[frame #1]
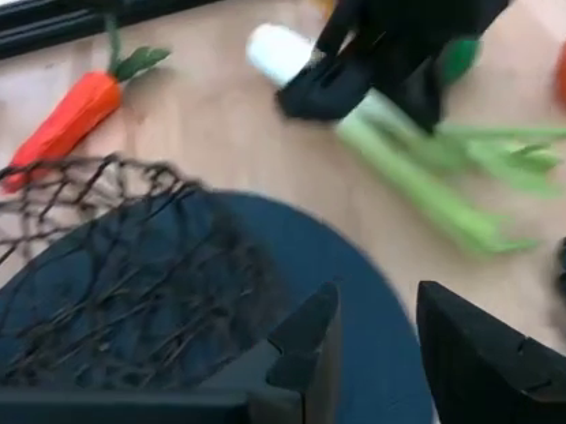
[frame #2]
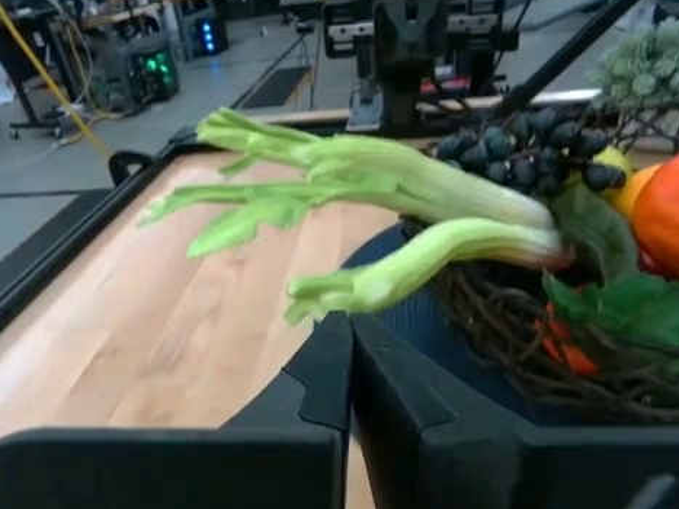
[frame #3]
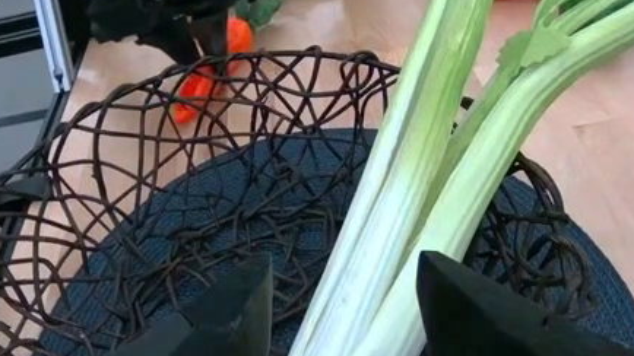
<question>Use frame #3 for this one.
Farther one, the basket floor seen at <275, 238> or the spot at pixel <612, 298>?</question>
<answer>the basket floor seen at <275, 238></answer>
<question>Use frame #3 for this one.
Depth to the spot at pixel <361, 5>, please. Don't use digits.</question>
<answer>twenty-one inches</answer>
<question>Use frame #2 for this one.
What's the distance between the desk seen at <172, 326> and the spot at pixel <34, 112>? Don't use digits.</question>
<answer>one hundred ninety inches</answer>
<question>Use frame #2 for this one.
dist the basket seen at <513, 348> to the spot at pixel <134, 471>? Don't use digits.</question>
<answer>nine inches</answer>
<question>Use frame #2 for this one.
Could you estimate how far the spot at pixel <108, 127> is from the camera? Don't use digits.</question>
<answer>one hundred sixty-two inches</answer>
